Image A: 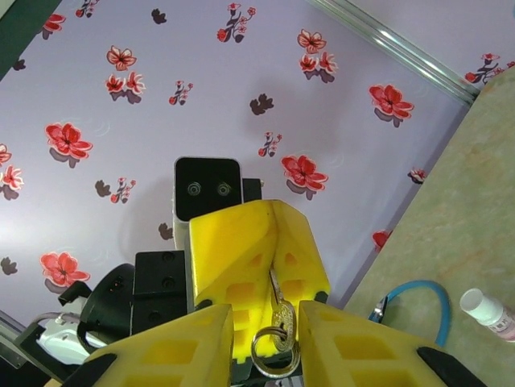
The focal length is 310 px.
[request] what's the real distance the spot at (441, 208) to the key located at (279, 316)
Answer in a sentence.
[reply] Taking depth into account, the spot at (441, 208) and the key located at (279, 316) are 538 millimetres apart.
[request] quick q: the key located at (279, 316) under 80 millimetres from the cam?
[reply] Nope
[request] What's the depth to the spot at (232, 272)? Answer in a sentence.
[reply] Measured from the camera, the spot at (232, 272) is 100 millimetres away.
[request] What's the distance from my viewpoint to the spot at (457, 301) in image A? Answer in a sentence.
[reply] The camera's distance to the spot at (457, 301) in image A comes out to 378 millimetres.
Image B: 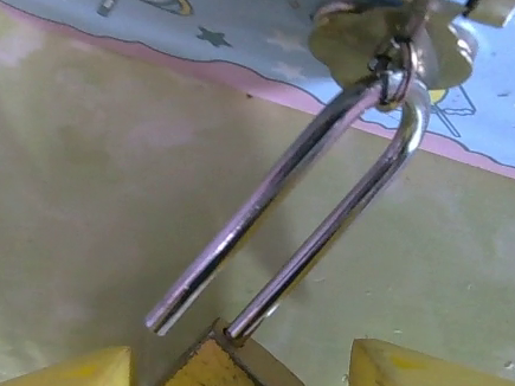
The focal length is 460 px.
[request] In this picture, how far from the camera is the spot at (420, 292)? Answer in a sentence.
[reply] The camera's distance to the spot at (420, 292) comes out to 105 millimetres.
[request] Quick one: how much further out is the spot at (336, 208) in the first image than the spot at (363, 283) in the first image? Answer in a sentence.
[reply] The range offset of the spot at (336, 208) in the first image beyond the spot at (363, 283) in the first image is 102 millimetres.
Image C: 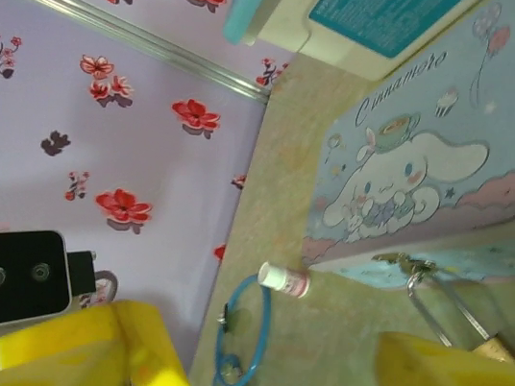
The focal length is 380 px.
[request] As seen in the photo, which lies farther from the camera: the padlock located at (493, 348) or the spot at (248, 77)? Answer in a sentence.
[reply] Of the padlock located at (493, 348) and the spot at (248, 77), the one with the larger depth is the spot at (248, 77).
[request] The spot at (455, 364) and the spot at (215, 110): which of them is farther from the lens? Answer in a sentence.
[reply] Checking the spot at (455, 364) against the spot at (215, 110), the farther from the camera turns out to be the spot at (215, 110).
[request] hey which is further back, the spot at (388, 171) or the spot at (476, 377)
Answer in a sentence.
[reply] Comparing the spot at (476, 377) and the spot at (388, 171), the more distant object is the spot at (388, 171).
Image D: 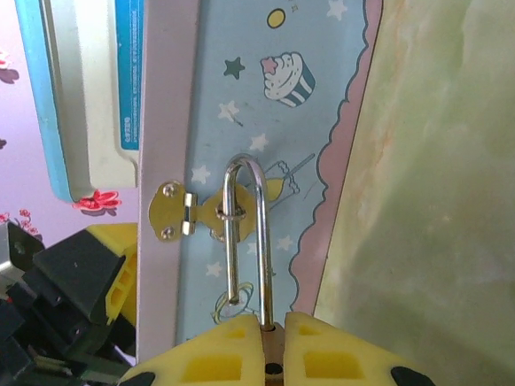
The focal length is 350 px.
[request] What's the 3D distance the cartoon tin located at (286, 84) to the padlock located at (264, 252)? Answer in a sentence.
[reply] In the real scene, the cartoon tin located at (286, 84) and the padlock located at (264, 252) are separated by 59 millimetres, point to point.
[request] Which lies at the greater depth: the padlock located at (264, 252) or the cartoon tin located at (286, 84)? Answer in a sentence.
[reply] As for the padlock located at (264, 252) and the cartoon tin located at (286, 84), the farther away is the cartoon tin.
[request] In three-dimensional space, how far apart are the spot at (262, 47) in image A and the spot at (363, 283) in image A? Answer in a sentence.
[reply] The Euclidean distance from the spot at (262, 47) in image A to the spot at (363, 283) in image A measures 588 millimetres.
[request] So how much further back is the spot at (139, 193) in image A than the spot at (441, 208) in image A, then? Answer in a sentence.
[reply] Seen from the camera, the spot at (139, 193) in image A lies further off than the spot at (441, 208) in image A by about 182 millimetres.
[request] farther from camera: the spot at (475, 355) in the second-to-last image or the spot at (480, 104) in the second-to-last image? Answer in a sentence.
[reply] Of the spot at (475, 355) in the second-to-last image and the spot at (480, 104) in the second-to-last image, the one with the larger depth is the spot at (480, 104) in the second-to-last image.
